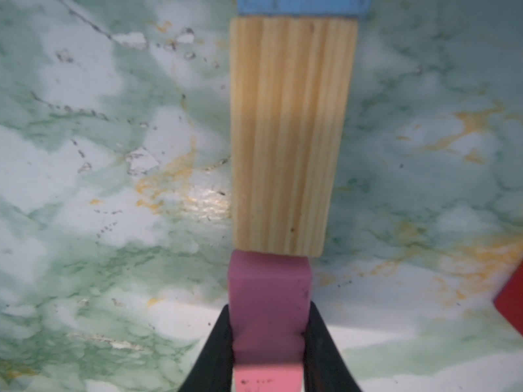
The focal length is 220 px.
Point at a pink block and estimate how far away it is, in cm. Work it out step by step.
Pixel: (267, 288)
Opposite edges: (229, 320), (306, 325)
Apparent size = √((306 − 229)² + (325 − 320)²) = 77 px
Real size ≈ 2.7 cm
Depth = focal length × real size ÷ apparent size = 220 × 2.7 ÷ 77 = 7.7 cm
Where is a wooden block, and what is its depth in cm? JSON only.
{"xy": [286, 136], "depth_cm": 5.8}
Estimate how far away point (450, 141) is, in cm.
6.8
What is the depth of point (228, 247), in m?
0.089
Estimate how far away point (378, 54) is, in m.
0.062
